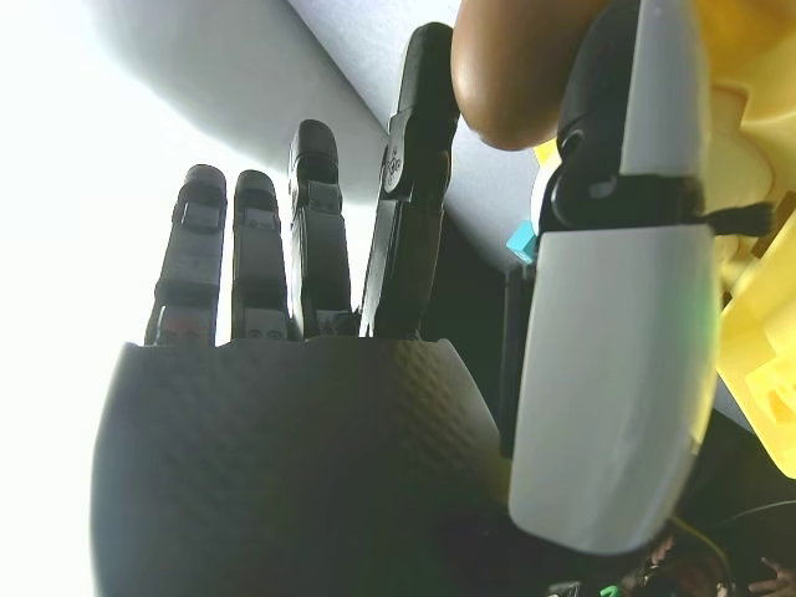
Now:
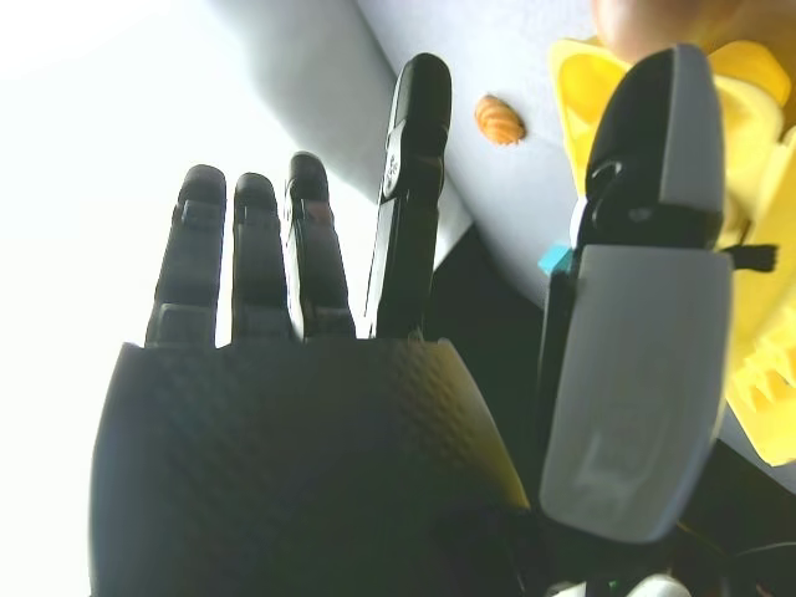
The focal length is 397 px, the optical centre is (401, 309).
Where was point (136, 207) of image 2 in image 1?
[0, 228]
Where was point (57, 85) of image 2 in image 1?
out of view
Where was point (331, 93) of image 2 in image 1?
[228, 61]
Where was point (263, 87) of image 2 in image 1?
[132, 60]
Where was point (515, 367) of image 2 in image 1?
[498, 349]
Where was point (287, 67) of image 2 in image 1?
[160, 31]
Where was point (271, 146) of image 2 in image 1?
[162, 134]
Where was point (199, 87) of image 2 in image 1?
[43, 68]
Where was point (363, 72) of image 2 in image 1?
[267, 30]
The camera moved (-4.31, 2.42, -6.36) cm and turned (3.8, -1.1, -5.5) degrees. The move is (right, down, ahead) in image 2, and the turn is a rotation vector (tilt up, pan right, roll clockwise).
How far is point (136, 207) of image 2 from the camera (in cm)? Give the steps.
Same point in image 1: (0, 228)
Lens distortion: too large to triangulate
Depth ≈ 34.6 cm
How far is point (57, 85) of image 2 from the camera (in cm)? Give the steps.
Same point in image 1: out of view, so can't triangulate
Depth ≈ 27.6 cm
